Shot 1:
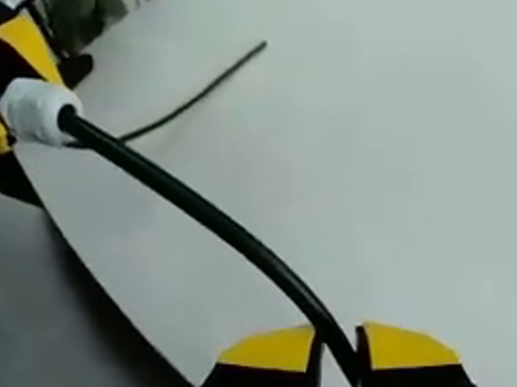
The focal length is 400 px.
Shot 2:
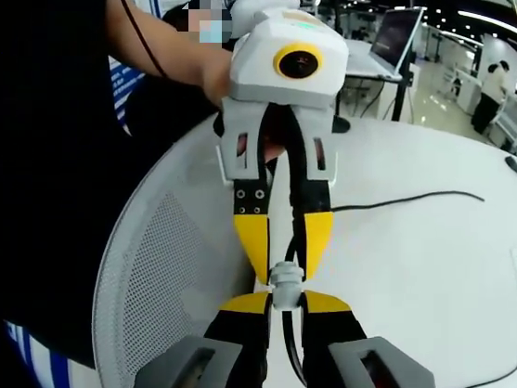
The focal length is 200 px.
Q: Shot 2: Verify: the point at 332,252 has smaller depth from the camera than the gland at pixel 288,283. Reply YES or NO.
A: NO
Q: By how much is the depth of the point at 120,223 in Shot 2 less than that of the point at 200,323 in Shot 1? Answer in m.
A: 0.083 meters
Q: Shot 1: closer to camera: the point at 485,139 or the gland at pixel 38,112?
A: the gland at pixel 38,112
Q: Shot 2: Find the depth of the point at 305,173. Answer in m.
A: around 0.130 meters
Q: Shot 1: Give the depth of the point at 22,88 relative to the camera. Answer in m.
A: around 0.114 meters
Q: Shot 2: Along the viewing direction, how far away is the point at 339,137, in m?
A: around 0.445 meters
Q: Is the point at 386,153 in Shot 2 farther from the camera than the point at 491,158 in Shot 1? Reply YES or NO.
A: YES
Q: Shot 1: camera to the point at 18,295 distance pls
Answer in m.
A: around 0.275 meters
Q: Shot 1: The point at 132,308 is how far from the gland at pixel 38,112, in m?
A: around 0.208 meters
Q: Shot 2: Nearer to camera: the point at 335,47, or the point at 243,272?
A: the point at 335,47
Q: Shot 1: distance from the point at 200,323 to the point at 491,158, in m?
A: around 0.239 meters
